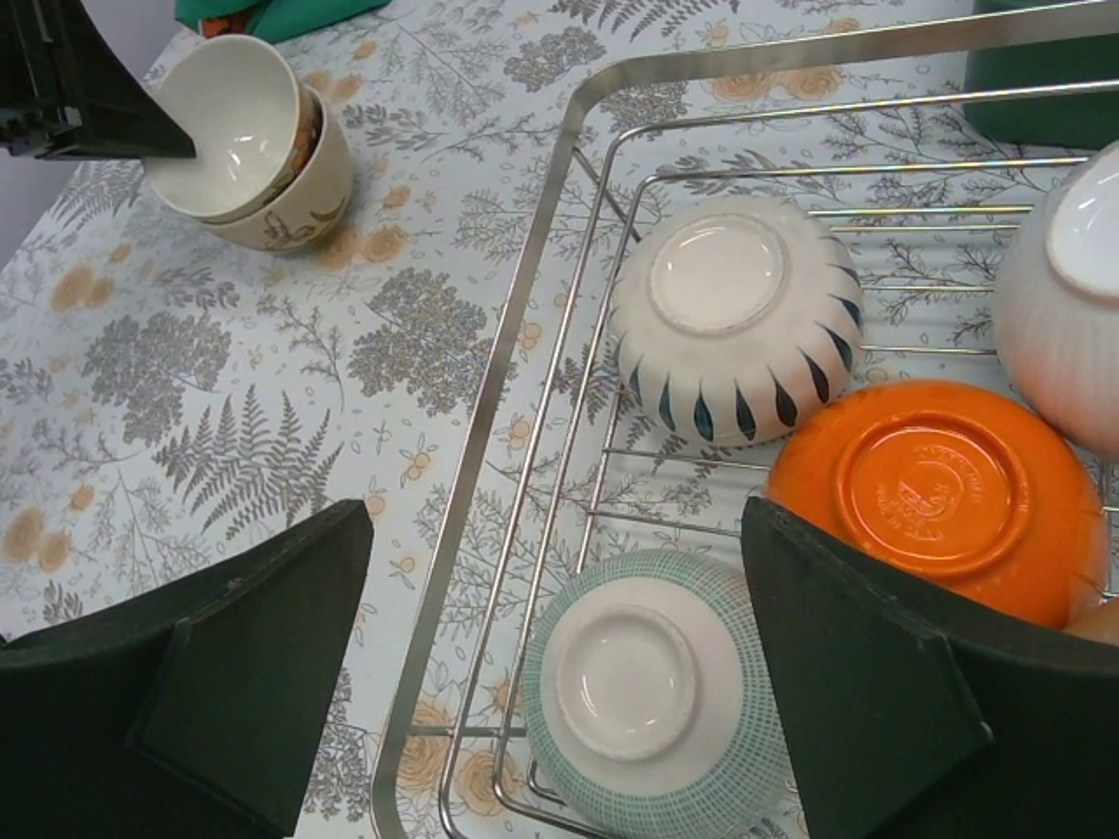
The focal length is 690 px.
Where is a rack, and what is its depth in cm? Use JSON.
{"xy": [588, 516], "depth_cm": 31.8}
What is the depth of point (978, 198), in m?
0.326
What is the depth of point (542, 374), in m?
0.377
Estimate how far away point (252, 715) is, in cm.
9.4
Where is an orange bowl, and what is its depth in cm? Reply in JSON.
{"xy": [934, 476], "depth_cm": 21.4}
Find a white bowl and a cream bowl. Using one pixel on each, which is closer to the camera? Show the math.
White bowl: at (736, 305), depth ≈ 26.2 cm
Cream bowl: at (308, 208), depth ≈ 43.1 cm
Depths: 26.2 < 43.1
Closer: white bowl
